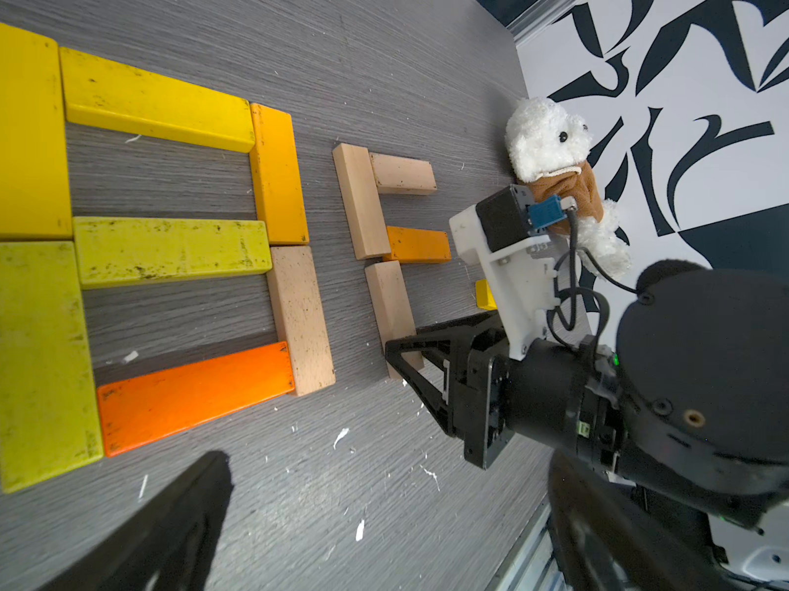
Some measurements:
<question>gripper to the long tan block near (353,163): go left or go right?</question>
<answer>I'm going with left.</answer>
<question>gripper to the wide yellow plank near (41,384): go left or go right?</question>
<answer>I'm going with left.</answer>
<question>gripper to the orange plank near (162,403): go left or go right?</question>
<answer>I'm going with left.</answer>
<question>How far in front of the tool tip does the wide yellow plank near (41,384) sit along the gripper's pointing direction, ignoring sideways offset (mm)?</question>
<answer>Around 38 millimetres forward.</answer>
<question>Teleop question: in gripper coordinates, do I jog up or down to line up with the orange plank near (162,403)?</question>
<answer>You'd move down.</answer>
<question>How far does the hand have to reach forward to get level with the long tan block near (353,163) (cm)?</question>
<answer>22.5 centimetres along the approach axis.</answer>
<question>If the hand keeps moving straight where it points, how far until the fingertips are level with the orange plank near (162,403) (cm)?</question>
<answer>Roughly 5.3 centimetres ahead of the tips.</answer>
